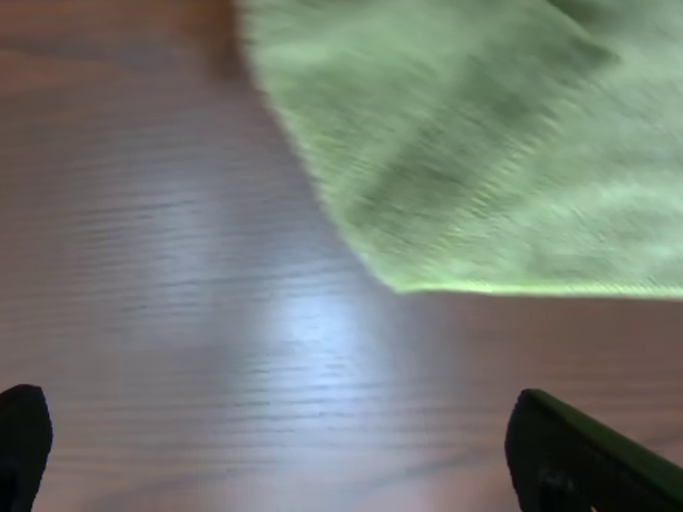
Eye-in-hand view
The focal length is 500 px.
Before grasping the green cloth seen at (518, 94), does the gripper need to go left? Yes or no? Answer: No.
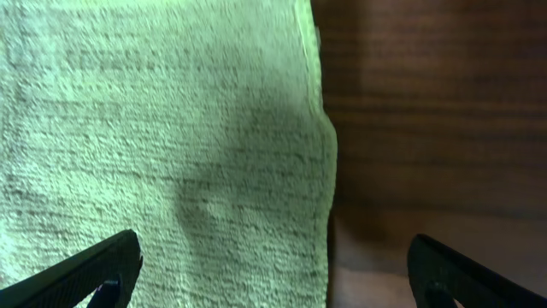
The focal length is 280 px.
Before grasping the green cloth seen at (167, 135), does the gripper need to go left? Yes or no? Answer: Yes.
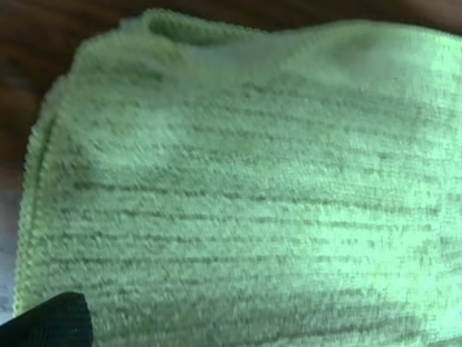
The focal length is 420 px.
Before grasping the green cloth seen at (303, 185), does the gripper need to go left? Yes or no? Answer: No.
